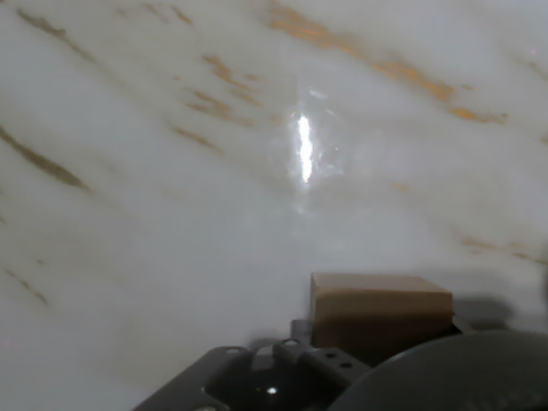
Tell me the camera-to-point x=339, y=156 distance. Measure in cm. It's roughly 25.7 cm from the lens.
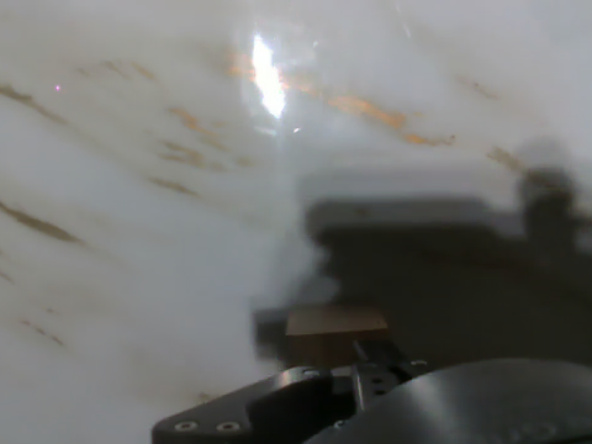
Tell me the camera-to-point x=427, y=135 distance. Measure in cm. It's roughly 30.0 cm from the lens.
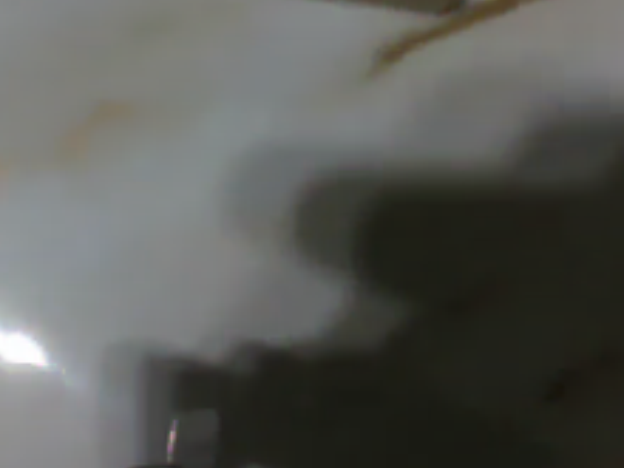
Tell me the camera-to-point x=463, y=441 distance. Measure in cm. It's roughly 35.0 cm from the lens.
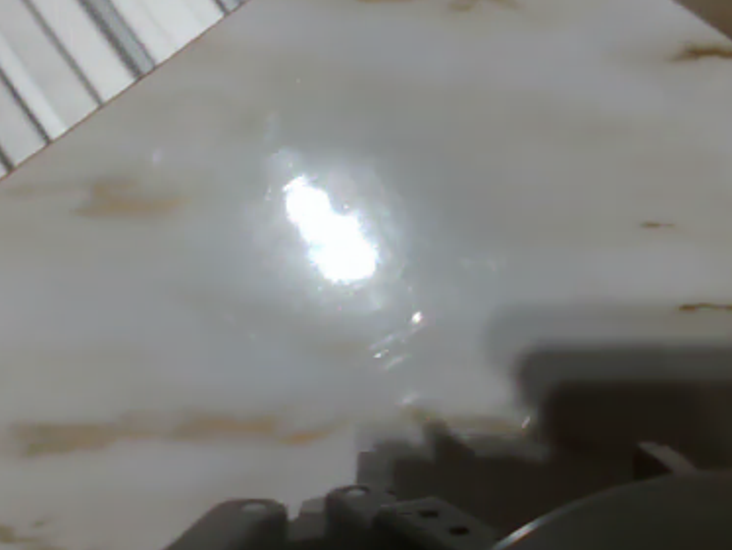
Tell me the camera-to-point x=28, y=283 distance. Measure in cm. It's roughly 35.4 cm from the lens.
